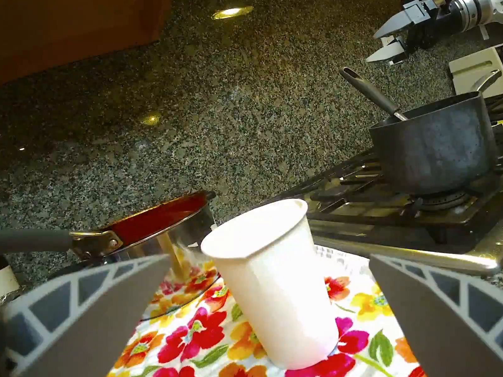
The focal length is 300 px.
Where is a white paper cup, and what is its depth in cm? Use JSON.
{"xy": [273, 280], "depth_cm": 18.9}
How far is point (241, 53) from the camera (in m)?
0.756
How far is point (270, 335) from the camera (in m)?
0.209
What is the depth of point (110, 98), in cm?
61.1
